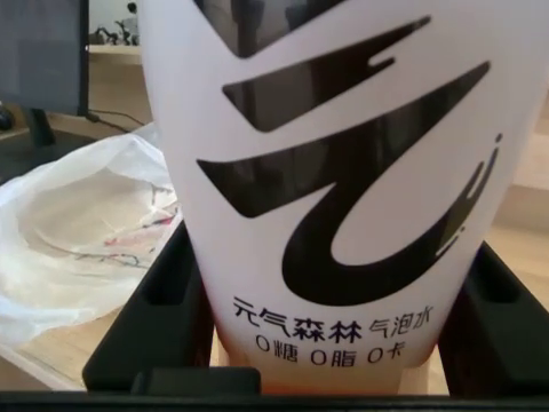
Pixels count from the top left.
depth to the point at column 103, row 129: 81.6 cm
depth difference (the point at column 76, row 37 farther than the point at column 85, row 318): 24.8 cm
the point at column 273, row 386 depth: 8.3 cm
the point at column 372, row 272 depth estimate: 6.2 cm
the point at column 227, row 270 depth estimate: 7.0 cm
depth at the point at column 15, row 213: 38.6 cm
